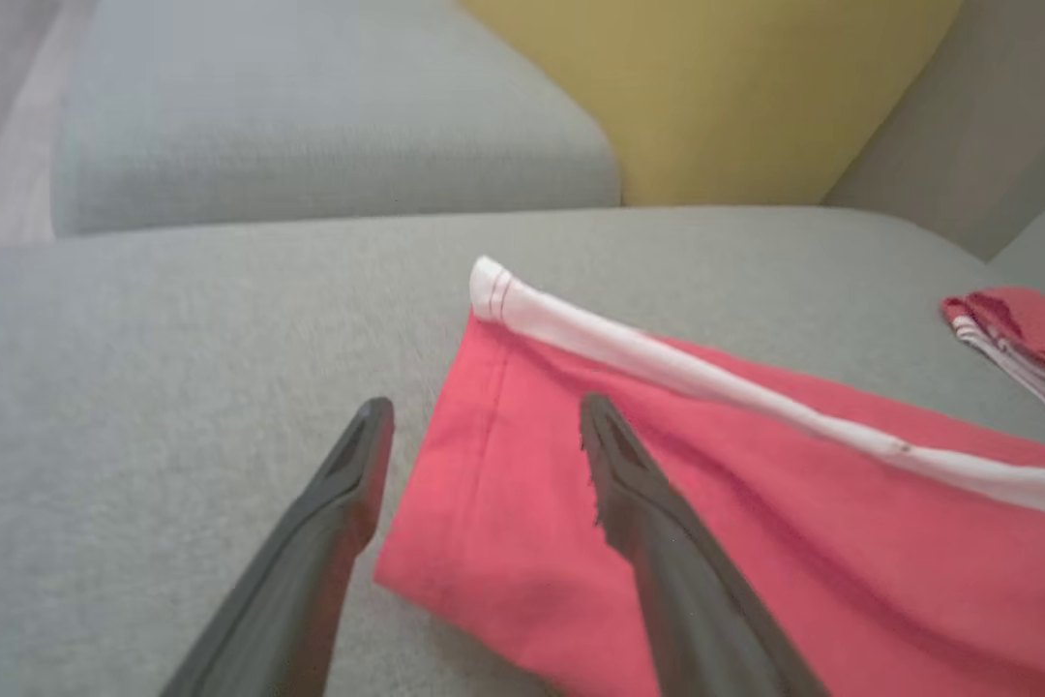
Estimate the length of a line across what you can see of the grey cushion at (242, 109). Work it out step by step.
Actual span ≈ 49.9 cm
Edge pixels: (64, 119), (560, 92)
Apparent span = √((560 - 64)² + (119 - 92)²) = 497 px
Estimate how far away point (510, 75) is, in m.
0.557
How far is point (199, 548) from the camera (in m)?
0.131
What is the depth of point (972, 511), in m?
0.171
